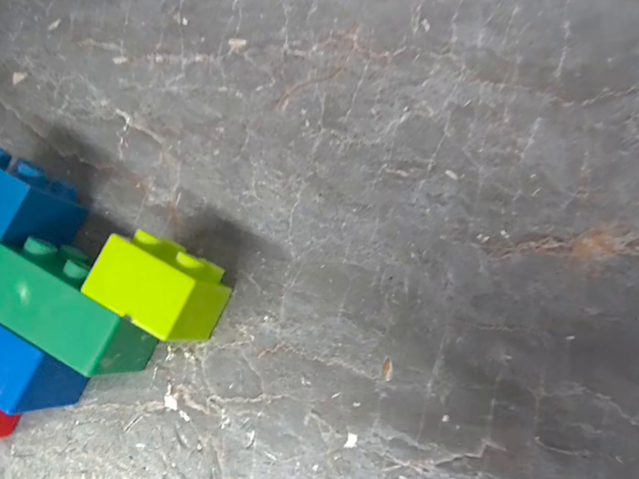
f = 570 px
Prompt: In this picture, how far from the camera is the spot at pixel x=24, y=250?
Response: It's roughly 20.0 centimeters from the lens.

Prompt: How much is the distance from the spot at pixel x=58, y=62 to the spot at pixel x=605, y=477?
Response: About 24.9 centimeters apart.

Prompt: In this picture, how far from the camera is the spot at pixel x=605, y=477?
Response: The spot at pixel x=605, y=477 sits about 17.3 centimeters away.

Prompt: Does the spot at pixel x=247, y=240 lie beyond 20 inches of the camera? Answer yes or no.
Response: no

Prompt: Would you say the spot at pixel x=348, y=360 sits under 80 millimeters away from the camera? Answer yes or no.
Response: no

